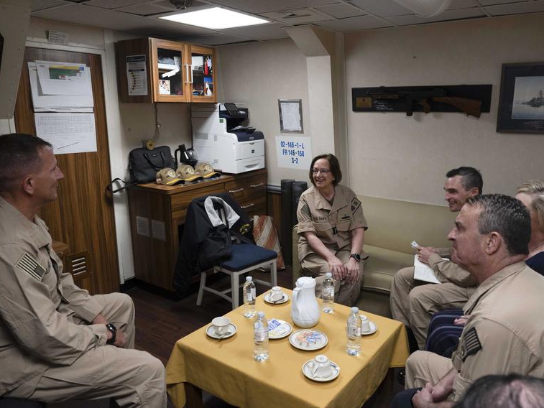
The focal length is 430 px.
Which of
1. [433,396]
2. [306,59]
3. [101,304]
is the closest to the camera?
[433,396]

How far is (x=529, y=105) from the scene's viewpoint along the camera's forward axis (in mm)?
3080

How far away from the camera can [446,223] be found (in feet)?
10.8

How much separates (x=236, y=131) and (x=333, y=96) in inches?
38.8

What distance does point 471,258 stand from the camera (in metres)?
1.45

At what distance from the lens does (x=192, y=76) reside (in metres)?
3.82

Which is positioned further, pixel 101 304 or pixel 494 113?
pixel 494 113

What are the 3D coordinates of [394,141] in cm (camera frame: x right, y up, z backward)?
(106, 55, -372)

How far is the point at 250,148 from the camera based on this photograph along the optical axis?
414 centimetres

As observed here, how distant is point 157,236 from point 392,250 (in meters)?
1.98

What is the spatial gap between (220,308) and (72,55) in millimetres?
2306

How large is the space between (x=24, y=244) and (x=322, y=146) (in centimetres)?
267

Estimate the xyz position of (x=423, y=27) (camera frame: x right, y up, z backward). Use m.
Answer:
(1.21, 1.41, -3.41)

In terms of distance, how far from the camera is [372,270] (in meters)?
3.12

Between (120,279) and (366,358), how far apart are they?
8.90 feet

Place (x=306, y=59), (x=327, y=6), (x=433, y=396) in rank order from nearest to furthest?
(x=433, y=396) < (x=327, y=6) < (x=306, y=59)

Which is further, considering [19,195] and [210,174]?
[210,174]

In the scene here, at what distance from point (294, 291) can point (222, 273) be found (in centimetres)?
217

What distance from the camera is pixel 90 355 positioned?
1.87 meters

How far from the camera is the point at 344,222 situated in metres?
3.20

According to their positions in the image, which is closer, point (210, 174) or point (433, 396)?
point (433, 396)

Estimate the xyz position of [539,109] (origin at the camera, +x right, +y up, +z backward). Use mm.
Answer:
(1919, 678, -3050)

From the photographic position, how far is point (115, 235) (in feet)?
12.5
